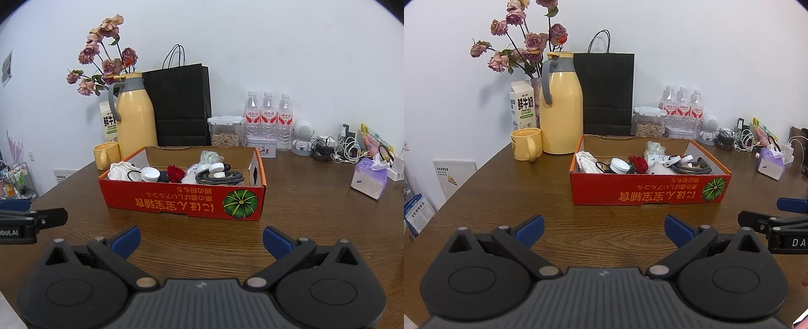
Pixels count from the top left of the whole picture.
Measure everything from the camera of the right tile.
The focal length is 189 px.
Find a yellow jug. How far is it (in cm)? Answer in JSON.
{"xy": [560, 106], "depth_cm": 51.3}
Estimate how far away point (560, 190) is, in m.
0.401
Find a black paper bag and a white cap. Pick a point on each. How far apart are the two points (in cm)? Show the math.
Black paper bag: pixel (606, 94), depth ≈ 63.3 cm
White cap: pixel (619, 165), depth ≈ 38.1 cm
Difference across the image ≈ 26.1 cm
Depth difference = 63.3 − 38.1 = 25.2 cm
Straight-line distance = √(difference across the image² + depth difference²) = √(26.1² + 25.2²) = 36.3 cm
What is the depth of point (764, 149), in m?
0.528
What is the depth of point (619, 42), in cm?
63.5
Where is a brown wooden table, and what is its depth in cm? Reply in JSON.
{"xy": [505, 203], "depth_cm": 34.9}
